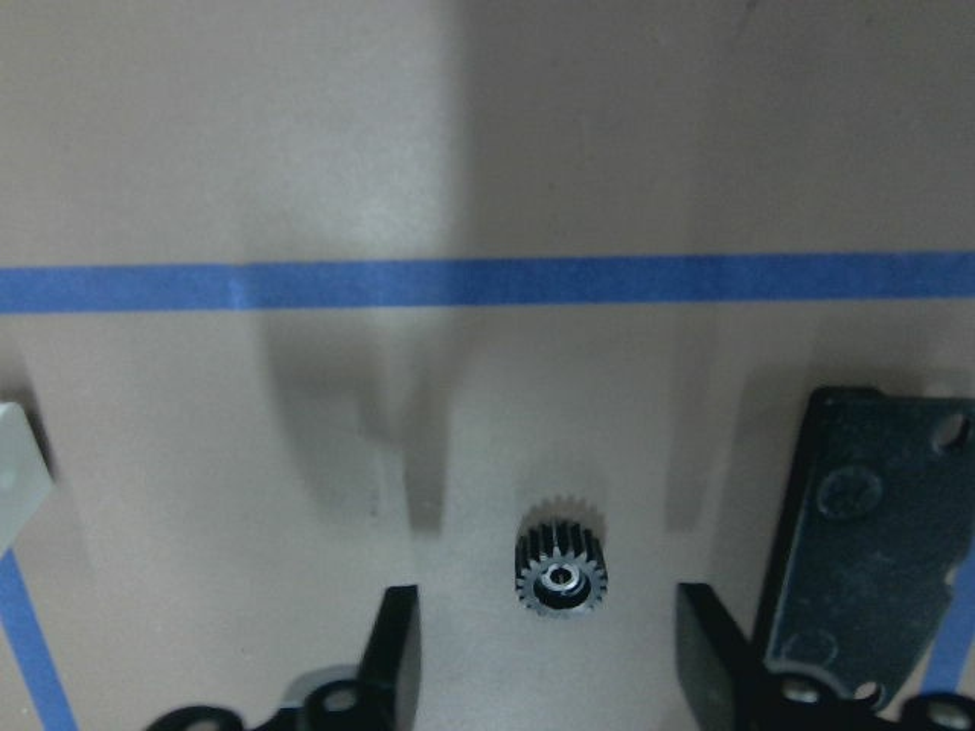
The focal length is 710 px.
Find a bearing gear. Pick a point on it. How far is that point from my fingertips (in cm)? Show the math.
Where the fingertips would meet: at (546, 621), depth: about 16.0 cm
Bearing gear: at (559, 567), depth: about 16.7 cm
Ahead = object depth - fingertip depth = 16.7 - 16.0 = 0.7 cm
Right of the fingertips: about 0.4 cm
Down from the fingertips: about -1.0 cm
Distance = sqrt(ahead^2 + right^2 + down^2) = sqrt(0.7^2 + 0.4^2 + (-1.0)^2) = 1.3 cm
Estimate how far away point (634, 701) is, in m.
0.192
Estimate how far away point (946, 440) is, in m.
0.150
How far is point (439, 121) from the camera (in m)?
0.132
